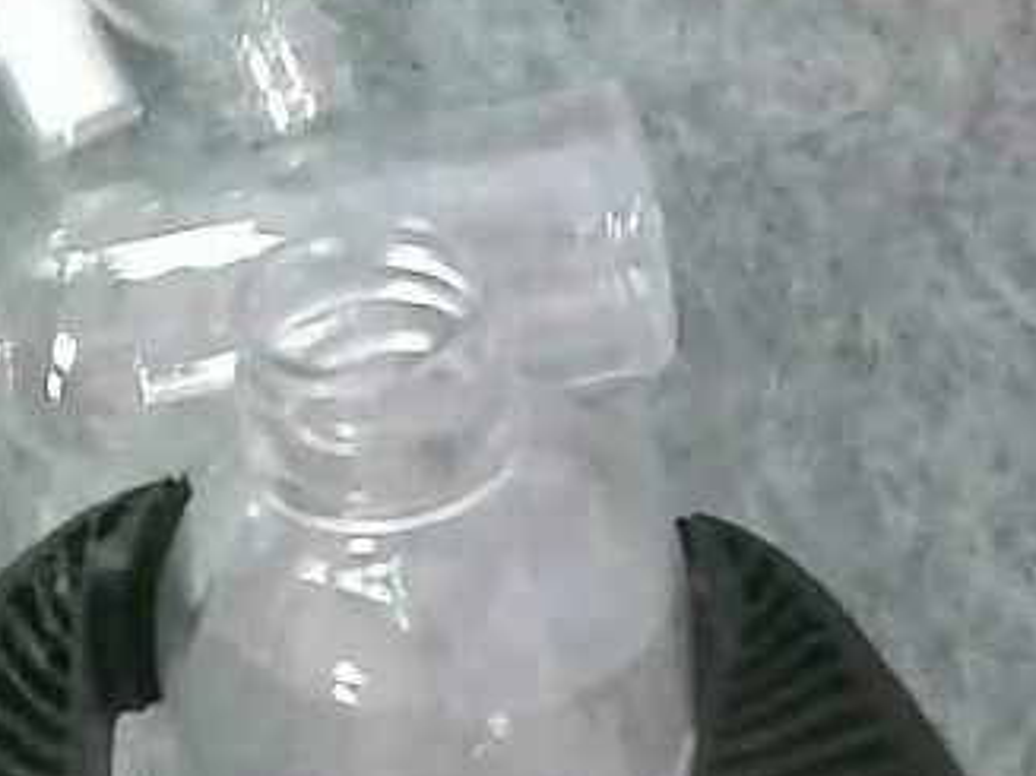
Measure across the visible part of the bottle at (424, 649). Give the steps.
Physical size ~ 4.4 cm
Opposite edges: (163, 649), (685, 649)
Size in pixels = 685 - 163 = 522 px
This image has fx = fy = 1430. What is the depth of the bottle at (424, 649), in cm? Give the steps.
Distance = focal length * physical size / size in pixels = 1430 * 4.4 / 522 = 12.1 cm
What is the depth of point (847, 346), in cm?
23.4
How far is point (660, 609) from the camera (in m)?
0.117
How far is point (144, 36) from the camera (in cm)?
23.1
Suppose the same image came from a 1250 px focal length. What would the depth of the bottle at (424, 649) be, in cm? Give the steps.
Distance = focal length * physical size / size in pixels = 1250 * 4.4 / 522 = 10.5 cm
